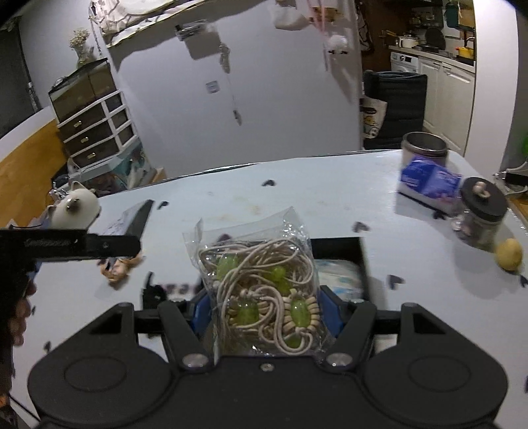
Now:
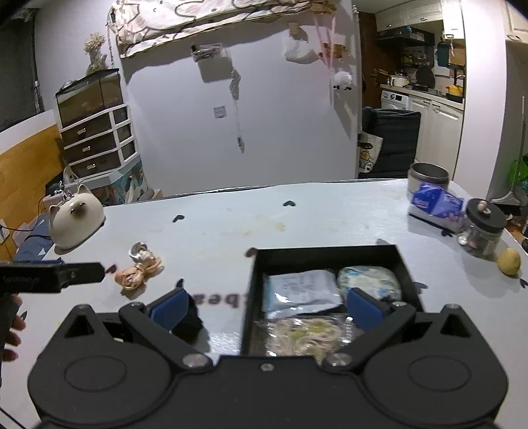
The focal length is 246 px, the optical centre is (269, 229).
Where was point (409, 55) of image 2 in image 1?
[417, 16]
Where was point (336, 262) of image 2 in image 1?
hidden
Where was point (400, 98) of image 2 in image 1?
[409, 59]
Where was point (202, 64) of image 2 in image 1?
[189, 42]
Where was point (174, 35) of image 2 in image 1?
[156, 18]
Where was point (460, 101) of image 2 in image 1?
[471, 63]
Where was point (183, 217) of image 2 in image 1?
[167, 203]
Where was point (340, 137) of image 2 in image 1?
[340, 103]
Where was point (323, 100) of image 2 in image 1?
[319, 66]
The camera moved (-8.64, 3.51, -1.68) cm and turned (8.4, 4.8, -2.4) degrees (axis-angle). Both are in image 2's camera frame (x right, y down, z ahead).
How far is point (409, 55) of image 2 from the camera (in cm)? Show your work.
Same point in image 1: (417, 16)
Lens distortion: too large to triangulate
Depth ≈ 220.5 cm
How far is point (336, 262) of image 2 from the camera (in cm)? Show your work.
Same point in image 1: hidden, so can't triangulate
Depth ≈ 32.9 cm
